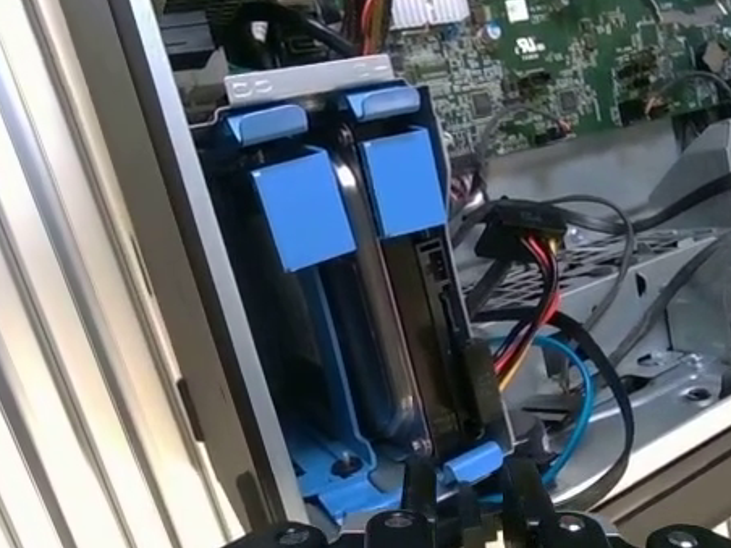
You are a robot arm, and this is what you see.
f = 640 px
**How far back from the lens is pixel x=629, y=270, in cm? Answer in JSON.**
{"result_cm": 27.9}

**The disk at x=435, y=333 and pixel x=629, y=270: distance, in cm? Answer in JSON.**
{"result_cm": 14.0}

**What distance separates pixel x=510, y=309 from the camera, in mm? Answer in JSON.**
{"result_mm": 253}

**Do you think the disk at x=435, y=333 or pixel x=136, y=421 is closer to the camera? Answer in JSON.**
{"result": "disk at x=435, y=333"}

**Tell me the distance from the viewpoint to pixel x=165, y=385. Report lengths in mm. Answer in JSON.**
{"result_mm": 311}

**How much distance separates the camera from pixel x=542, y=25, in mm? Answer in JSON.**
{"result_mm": 353}

